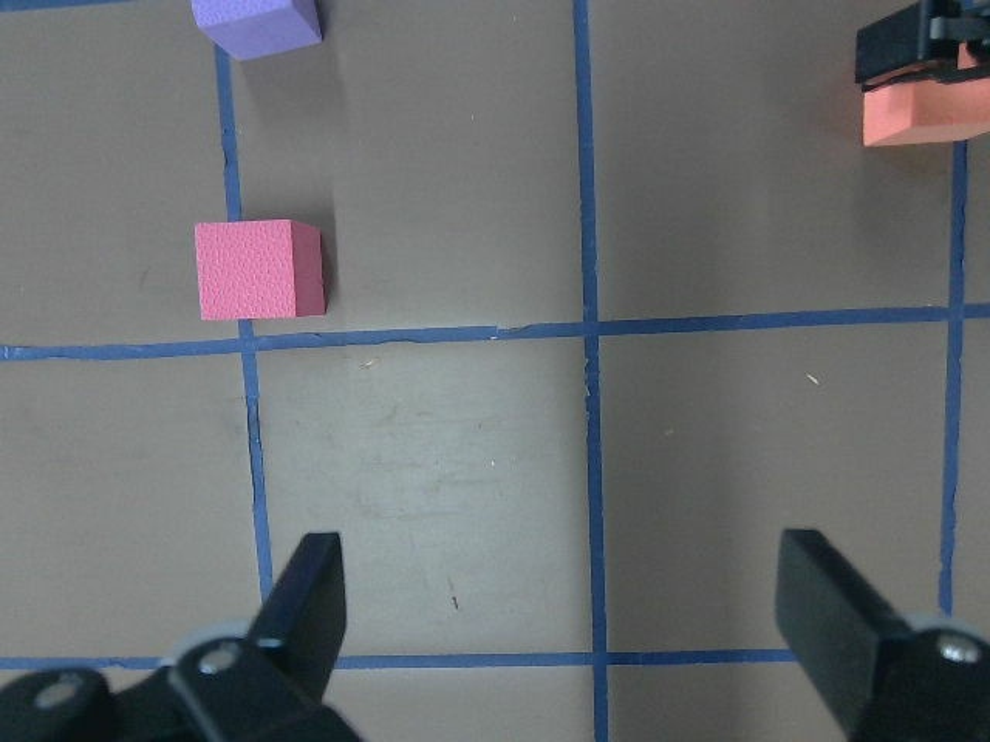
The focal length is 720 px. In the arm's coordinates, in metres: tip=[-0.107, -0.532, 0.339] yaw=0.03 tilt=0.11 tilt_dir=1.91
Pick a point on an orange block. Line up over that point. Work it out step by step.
Orange block: pixel (908, 112)
Going straight down, the gripper lands at: (554, 376)
Gap right in the image: about 0.203 m
Gap up in the image: about 0.157 m
Image right, in the arm's axes = (cos(yaw), sin(yaw)) = (cos(0.03), sin(0.03)) = (1.000, 0.030)
Image up, in the arm's axes = (-sin(yaw), cos(yaw)) = (-0.030, 1.000)
Move = gap right * image right + gap up * image up = 0.203 * (1.000, 0.030) + 0.157 * (-0.030, 1.000) = (0.198, 0.163) m
Goal = tip + move = (-0.107, -0.532) + (0.198, 0.163) = (0.091, -0.369) m
Length of the move = sqrt(0.198^2 + 0.163^2) = 0.256 m
Already lined up (within 0.02 m)? 0.256 >= 0.02, so no
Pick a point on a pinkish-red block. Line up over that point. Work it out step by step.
Pinkish-red block: pixel (259, 269)
Going straight down, the gripper lands at: (554, 376)
Gap right in the image: about -0.181 m
Gap up in the image: about 0.074 m
Image right, in the arm's axes = (cos(yaw), sin(yaw)) = (cos(0.03), sin(0.03)) = (1.000, 0.030)
Image up, in the arm's axes = (-sin(yaw), cos(yaw)) = (-0.030, 1.000)
Move = gap right * image right + gap up * image up = -0.181 * (1.000, 0.030) + 0.074 * (-0.030, 1.000) = (-0.183, 0.069) m
Goal = tip + move = (-0.107, -0.532) + (-0.183, 0.069) = (-0.290, -0.463) m
Length of the move = sqrt((-0.183)^2 + 0.069^2) = 0.196 m
Already lined up (within 0.02 m)? 0.196 >= 0.02, so no
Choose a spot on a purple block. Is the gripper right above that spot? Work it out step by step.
Purple block: pixel (252, 30)
Going straight down, the gripper lands at: (554, 376)
Gap right in the image: about -0.182 m
Gap up in the image: about 0.221 m
Image right, in the arm's axes = (cos(yaw), sin(yaw)) = (cos(0.03), sin(0.03)) = (1.000, 0.030)
Image up, in the arm's axes = (-sin(yaw), cos(yaw)) = (-0.030, 1.000)
Move = gap right * image right + gap up * image up = -0.182 * (1.000, 0.030) + 0.221 * (-0.030, 1.000) = (-0.189, 0.216) m
Goal = tip + move = (-0.107, -0.532) + (-0.189, 0.216) = (-0.296, -0.316) m
Length of the move = sqrt((-0.189)^2 + 0.216^2) = 0.287 m
Lined up (within 0.02 m)? 0.287 >= 0.02, so no
